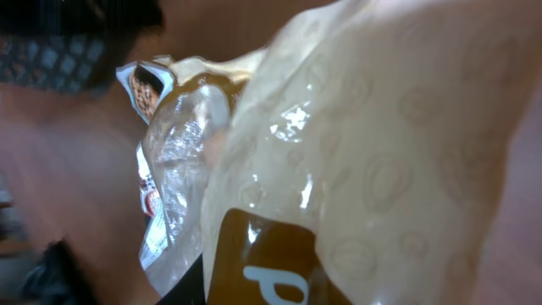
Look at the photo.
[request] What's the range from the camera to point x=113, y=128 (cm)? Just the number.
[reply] 43.2
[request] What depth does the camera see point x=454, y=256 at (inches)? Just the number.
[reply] 8.4
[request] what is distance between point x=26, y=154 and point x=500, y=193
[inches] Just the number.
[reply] 28.9
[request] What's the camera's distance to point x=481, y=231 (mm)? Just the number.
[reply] 213
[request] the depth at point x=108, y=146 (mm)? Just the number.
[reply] 429
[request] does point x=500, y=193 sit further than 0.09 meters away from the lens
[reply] Yes.
